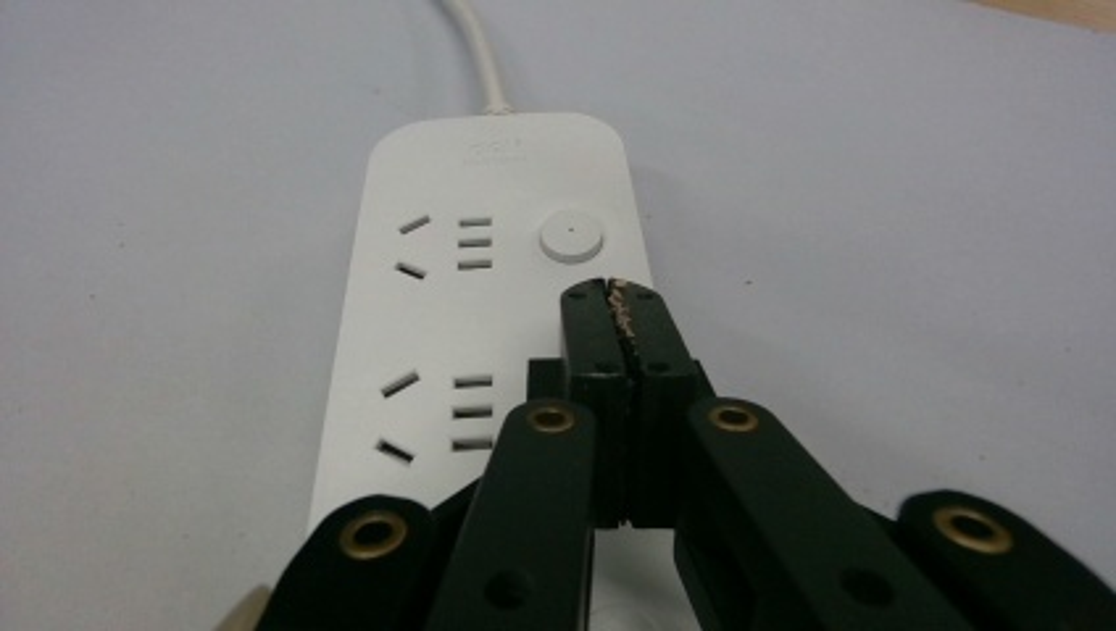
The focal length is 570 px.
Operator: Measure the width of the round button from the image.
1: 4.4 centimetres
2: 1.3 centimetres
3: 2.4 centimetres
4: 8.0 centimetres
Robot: 2
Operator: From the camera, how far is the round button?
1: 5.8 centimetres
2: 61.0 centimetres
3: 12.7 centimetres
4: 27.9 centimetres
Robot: 3
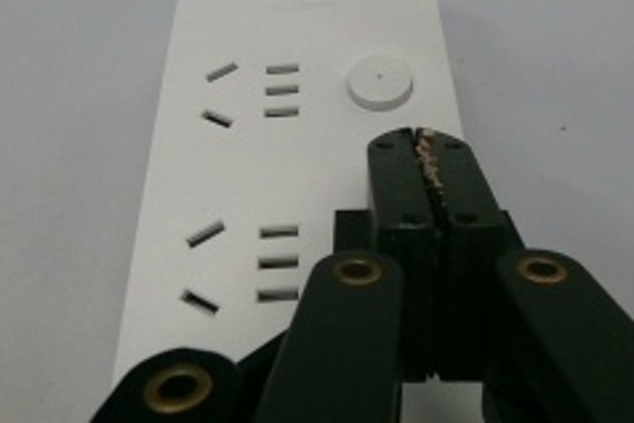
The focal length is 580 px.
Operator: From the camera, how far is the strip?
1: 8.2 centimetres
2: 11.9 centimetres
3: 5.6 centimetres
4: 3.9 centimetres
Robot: 2
